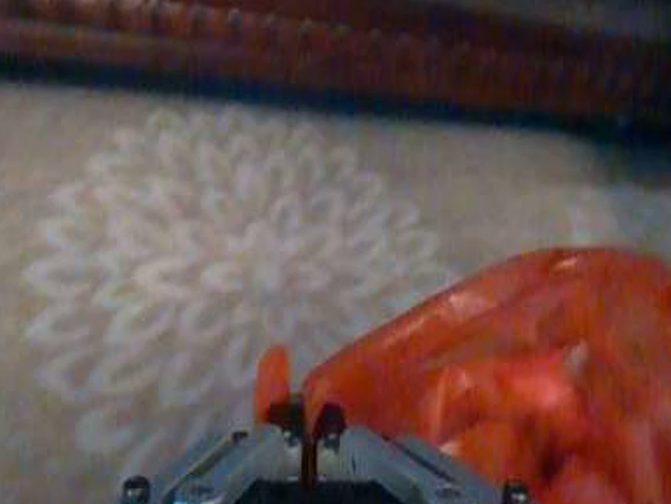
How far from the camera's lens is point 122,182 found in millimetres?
578

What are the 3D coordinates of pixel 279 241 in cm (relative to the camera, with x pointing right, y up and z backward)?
(-6.1, 0.9, -60.3)

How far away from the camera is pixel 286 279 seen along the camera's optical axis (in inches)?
22.66

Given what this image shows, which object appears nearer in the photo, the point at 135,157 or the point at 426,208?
the point at 135,157

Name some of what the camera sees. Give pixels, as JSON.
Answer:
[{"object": "garbage bag", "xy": [567, 400]}]

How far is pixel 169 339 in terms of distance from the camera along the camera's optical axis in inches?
19.34

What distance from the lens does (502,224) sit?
74.6 cm

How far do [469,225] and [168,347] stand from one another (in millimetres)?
399

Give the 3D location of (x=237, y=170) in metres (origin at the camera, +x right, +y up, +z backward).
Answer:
(-0.114, 0.071, -0.648)

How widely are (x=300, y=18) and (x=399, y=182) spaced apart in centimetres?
21.3

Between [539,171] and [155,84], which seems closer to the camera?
[155,84]

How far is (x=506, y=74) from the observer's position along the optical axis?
0.72 metres

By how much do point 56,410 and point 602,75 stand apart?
0.72 meters

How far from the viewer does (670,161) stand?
3.247ft

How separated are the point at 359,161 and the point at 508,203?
0.671 ft

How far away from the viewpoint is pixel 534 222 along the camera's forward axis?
0.77 m

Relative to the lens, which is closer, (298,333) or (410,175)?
(298,333)

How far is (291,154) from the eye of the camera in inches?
27.28
